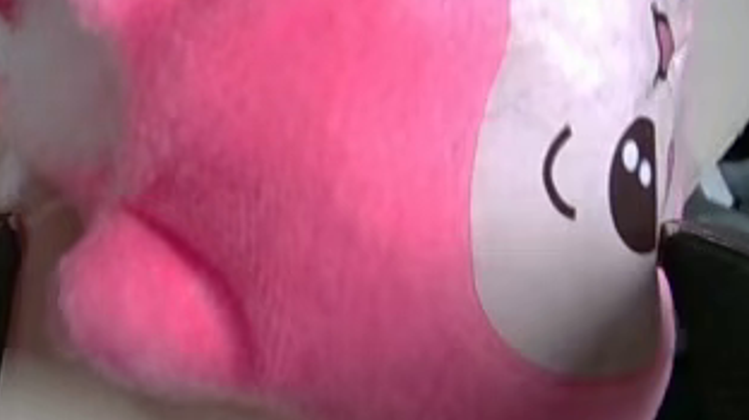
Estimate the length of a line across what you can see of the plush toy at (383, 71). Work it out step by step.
True span ≈ 7.3 cm
Edge pixels: (3, 58), (677, 82)
Span in the image = √((677 - 3)² + (82 - 58)²) = 674 px
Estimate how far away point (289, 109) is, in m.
0.082
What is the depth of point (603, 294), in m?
0.091
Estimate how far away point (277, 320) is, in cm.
8.4
